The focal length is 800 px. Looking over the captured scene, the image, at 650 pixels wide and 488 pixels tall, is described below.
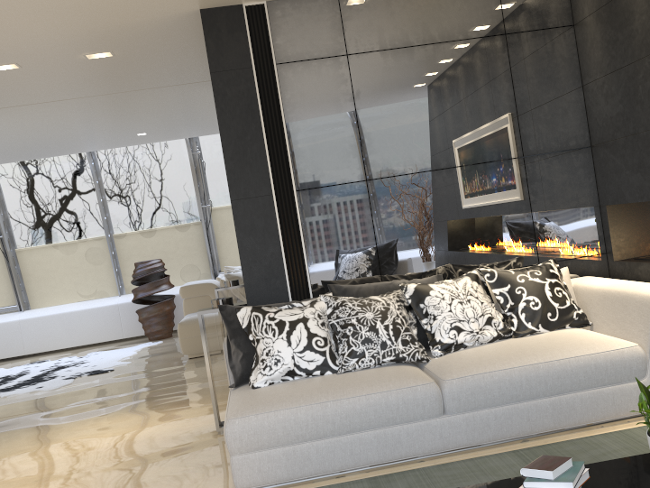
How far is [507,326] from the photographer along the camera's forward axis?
4.97 meters

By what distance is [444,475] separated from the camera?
154 inches

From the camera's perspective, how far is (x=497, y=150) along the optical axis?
5.65 meters

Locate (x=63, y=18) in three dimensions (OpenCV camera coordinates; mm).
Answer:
(-1684, -1452, 5231)

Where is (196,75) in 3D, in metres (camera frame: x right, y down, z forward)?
(-1.19, -1.58, 7.54)

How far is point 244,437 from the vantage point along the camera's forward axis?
4.11 meters

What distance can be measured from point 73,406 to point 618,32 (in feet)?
19.0

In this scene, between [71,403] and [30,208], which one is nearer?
[71,403]

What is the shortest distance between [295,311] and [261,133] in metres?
1.37

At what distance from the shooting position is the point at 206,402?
680 centimetres

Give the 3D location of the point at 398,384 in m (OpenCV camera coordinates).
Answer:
(0.39, 0.75, 4.24)

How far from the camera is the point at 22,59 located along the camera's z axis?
19.9 feet

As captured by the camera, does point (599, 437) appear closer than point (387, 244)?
Yes

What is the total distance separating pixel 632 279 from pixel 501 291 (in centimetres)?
102

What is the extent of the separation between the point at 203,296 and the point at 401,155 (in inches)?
218

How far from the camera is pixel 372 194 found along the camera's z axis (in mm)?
5577

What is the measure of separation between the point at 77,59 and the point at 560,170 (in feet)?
12.4

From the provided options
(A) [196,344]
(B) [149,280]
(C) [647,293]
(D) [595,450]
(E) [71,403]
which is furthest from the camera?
(B) [149,280]

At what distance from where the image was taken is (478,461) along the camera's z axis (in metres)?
4.05

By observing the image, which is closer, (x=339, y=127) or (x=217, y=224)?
(x=339, y=127)

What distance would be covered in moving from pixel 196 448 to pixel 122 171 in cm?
834

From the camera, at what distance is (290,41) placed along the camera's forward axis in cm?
552

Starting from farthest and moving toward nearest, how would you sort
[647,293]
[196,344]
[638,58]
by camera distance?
[196,344] → [638,58] → [647,293]
